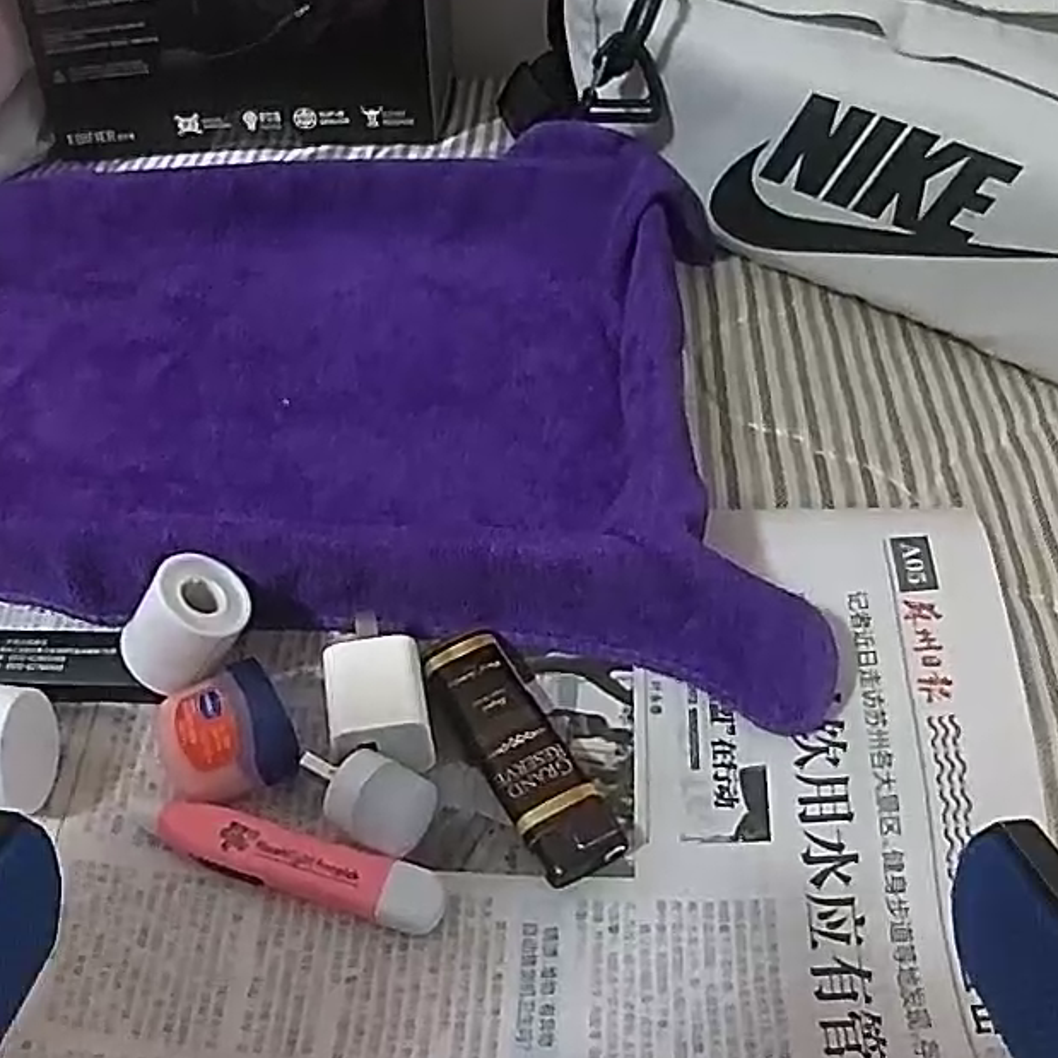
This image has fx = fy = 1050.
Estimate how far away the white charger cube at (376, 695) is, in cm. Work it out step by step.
Real span ≈ 3.2 cm
Edges: (369, 635), (383, 754)
Apparent span = sqrt((383 - 369)^2 + (754 - 635)^2) = 120 px
Distance from the camera = focal length * real span / apparent span = 1050 * 3.2 / 120 = 28.0 cm
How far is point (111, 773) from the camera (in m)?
0.28
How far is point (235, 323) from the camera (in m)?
0.40
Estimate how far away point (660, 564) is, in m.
0.28
